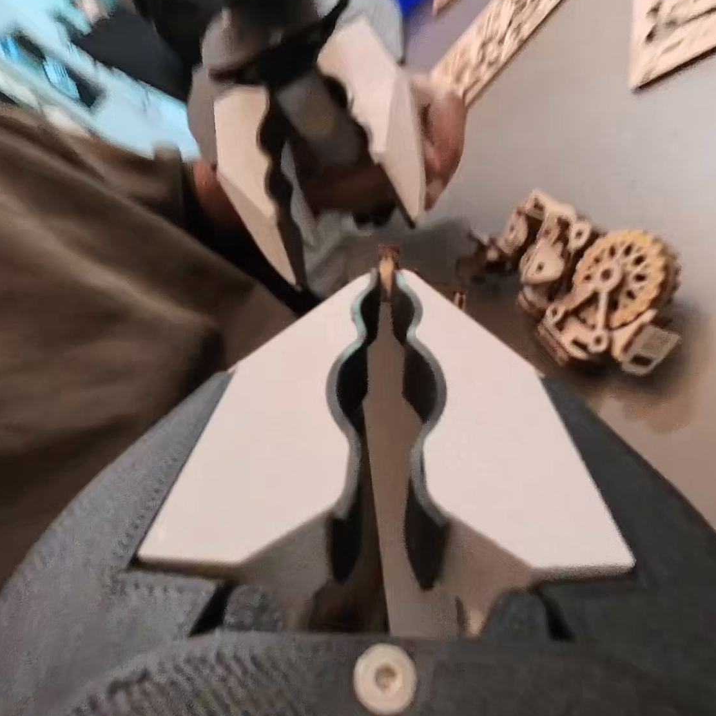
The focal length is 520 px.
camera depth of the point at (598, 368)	18 centimetres
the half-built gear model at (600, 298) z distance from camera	16 centimetres
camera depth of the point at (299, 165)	26 centimetres
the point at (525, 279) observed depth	19 centimetres
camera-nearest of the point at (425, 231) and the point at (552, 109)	The point at (552, 109)
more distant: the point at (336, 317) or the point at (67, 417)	The point at (67, 417)
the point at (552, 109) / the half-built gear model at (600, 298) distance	16 centimetres
